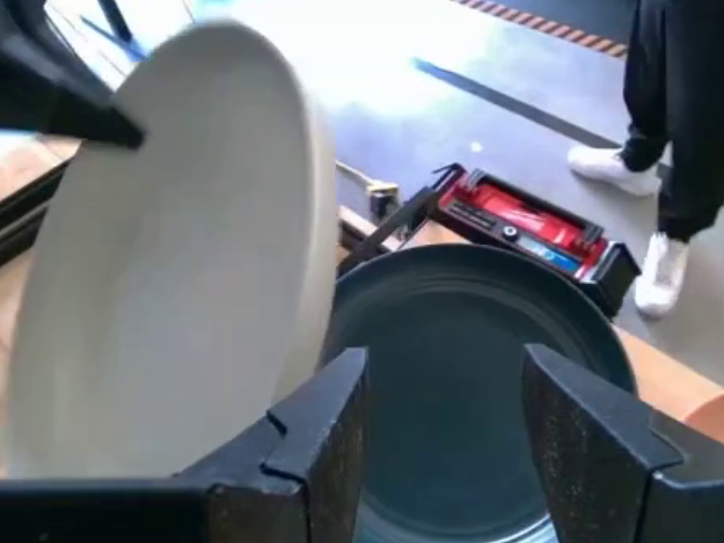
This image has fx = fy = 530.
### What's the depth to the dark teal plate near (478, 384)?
Depth: 307 millimetres.

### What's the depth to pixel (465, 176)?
Depth: 1273 millimetres.

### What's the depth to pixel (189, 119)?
Depth: 229 millimetres.

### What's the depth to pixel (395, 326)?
Depth: 335 millimetres.

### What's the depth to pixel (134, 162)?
Depth: 252 millimetres.

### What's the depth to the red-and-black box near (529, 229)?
Depth: 1165 millimetres.

